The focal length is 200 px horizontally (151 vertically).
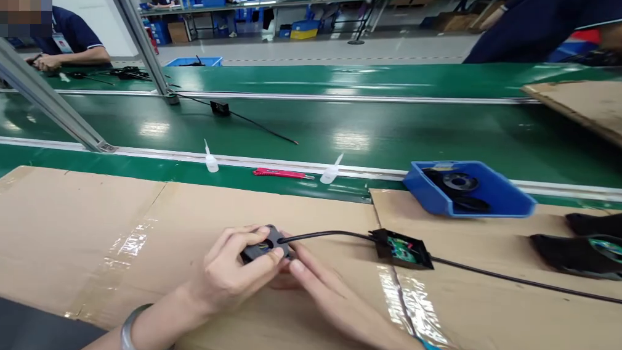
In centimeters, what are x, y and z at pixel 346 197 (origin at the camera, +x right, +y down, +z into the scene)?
(6.2, 5.8, 44.3)

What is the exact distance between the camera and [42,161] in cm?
30.5

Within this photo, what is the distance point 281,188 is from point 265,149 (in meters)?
0.281

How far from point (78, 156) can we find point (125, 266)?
17.41 inches

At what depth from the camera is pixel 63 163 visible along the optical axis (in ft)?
1.049

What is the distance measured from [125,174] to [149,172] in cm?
6.3

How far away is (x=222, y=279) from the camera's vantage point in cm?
16.9

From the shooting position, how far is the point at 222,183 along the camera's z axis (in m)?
0.393

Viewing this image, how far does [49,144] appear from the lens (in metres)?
0.345

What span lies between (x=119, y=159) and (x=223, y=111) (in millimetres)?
377

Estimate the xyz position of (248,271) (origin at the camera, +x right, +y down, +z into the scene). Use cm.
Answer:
(-5.7, 12.4, 18.2)

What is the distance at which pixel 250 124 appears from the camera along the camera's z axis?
2.012ft

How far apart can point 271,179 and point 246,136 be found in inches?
11.91

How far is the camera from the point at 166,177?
0.373m

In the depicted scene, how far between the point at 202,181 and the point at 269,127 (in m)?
0.327

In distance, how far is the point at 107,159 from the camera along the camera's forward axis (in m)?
0.366

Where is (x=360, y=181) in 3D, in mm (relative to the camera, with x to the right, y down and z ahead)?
(94, 18, 483)

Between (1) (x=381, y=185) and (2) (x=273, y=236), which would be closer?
(2) (x=273, y=236)

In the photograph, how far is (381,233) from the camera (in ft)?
1.171
